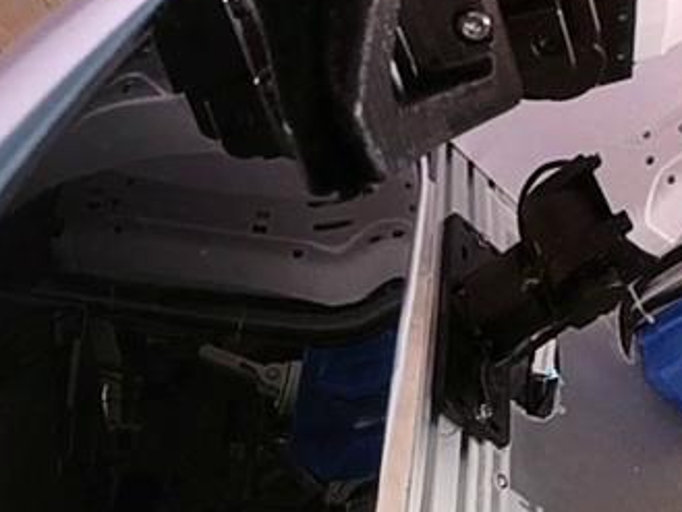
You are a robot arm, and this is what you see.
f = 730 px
The camera sees the spot at pixel <517, 506> at a depth of 46.0 cm.
The z-distance from the camera to the spot at pixel <465, 399> is 46.5 cm.
The depth gap between the spot at pixel <79, 42> and the farther spot at pixel <523, 133> is 62.5 cm.
Measured from the camera, the spot at pixel <287, 21> is 10.9 cm away.
The spot at pixel <668, 309> lies at a distance from the spot at pixel <664, 67> of about 27.2 cm.
